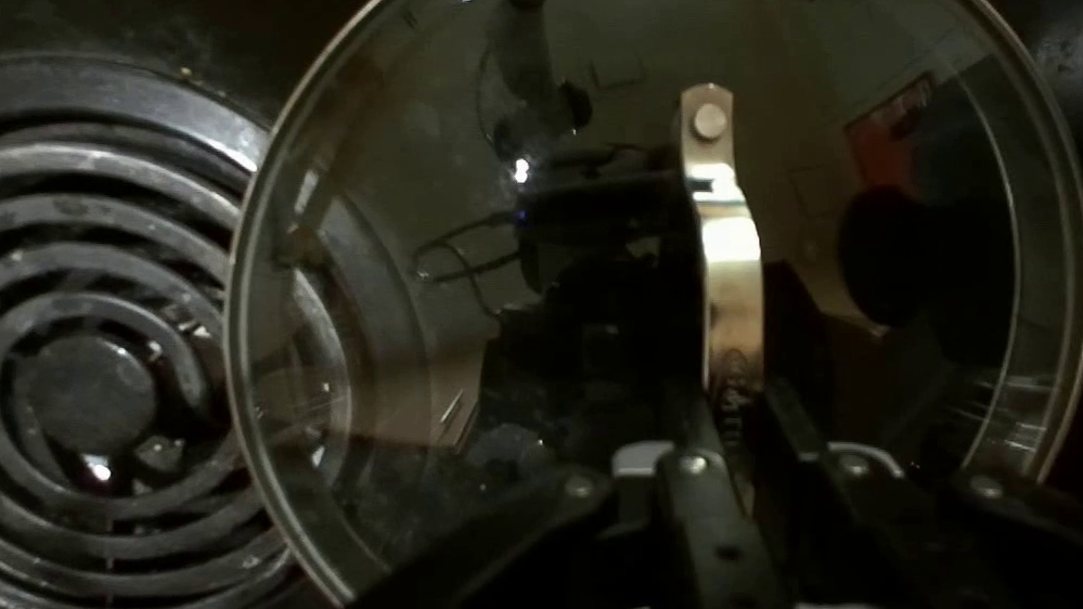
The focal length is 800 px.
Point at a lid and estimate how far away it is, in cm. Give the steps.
Position in the image: (604, 138)
Edge pixels: (228, 307), (1072, 155)
Span in the image = √((1072 − 228)² + (307 − 155)²) = 858 px
True span ≈ 20.9 cm
Distance from the camera = focal length × true span / span in the image = 800 × 20.9 / 858 = 19.5 cm
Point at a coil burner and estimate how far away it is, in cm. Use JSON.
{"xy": [69, 497], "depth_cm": 22.9}
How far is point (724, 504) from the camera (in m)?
0.113
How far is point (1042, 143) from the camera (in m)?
0.199
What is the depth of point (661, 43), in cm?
19.7
